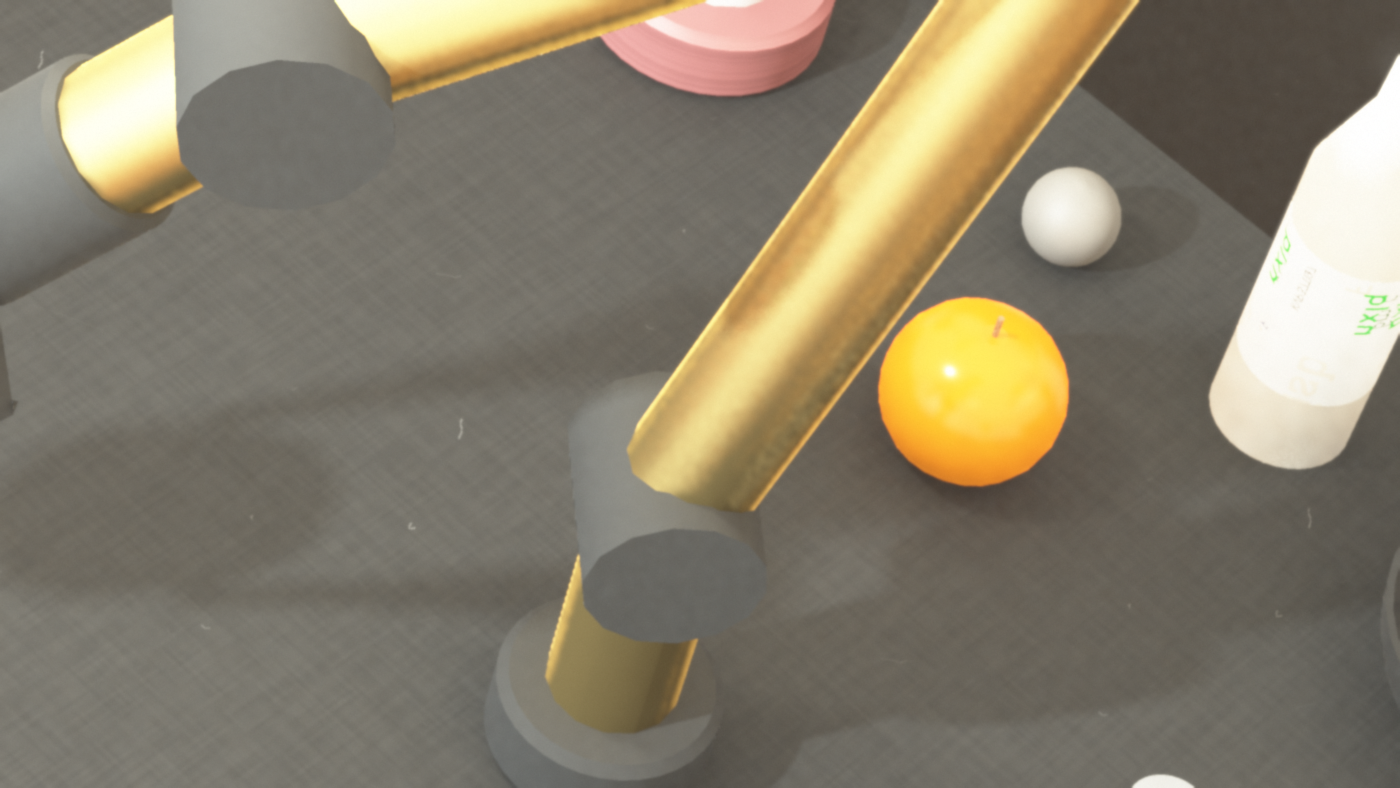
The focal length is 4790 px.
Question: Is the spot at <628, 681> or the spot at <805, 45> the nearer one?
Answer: The closer one is the spot at <628, 681>.

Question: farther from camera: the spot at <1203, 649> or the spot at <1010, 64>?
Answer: Probably the spot at <1203, 649>.

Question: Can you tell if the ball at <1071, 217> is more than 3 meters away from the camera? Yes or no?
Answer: No.

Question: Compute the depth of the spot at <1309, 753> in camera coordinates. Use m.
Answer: I'd say 1.9 meters.

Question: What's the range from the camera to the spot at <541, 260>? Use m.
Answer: Looks like 1.9 meters.

